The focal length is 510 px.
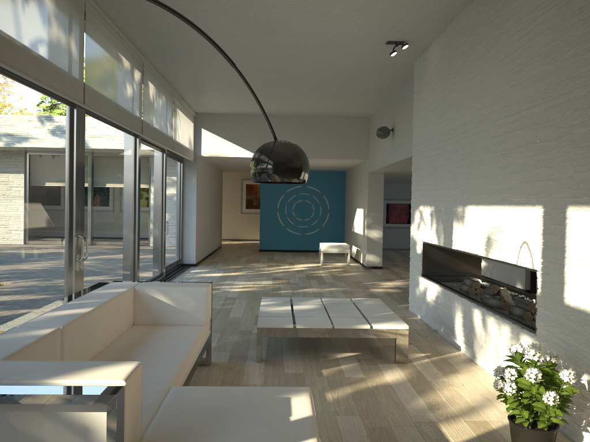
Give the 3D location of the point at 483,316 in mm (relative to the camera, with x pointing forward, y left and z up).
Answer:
(4038, -1487, -810)

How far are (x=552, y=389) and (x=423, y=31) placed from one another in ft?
12.5

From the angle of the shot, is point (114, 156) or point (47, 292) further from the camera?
point (114, 156)

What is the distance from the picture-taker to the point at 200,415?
215 cm

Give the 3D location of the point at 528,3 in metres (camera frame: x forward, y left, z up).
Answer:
(3.39, -1.55, 1.40)

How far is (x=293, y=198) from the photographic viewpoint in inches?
538

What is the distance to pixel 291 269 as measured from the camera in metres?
10.1

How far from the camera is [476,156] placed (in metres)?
4.23

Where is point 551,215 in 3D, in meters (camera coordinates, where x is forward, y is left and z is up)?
(3.05, -1.53, -0.01)

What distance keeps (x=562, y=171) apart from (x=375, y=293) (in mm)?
4720

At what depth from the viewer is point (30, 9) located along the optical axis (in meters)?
3.43

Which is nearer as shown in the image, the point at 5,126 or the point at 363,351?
the point at 5,126

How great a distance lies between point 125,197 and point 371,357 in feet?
11.0

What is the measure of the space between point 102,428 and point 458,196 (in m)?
3.72

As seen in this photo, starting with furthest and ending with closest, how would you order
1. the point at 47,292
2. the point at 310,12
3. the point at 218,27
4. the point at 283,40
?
the point at 283,40
the point at 218,27
the point at 310,12
the point at 47,292

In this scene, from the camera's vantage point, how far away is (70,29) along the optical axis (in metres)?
4.08

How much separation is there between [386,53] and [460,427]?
4.34 metres

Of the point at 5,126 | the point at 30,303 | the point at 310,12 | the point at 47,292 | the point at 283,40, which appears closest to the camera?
the point at 5,126

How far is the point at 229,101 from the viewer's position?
8909mm

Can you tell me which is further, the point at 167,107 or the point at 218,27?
the point at 167,107

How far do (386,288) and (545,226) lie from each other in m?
4.93

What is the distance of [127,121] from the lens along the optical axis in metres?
5.67

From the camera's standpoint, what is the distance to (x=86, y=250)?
447cm
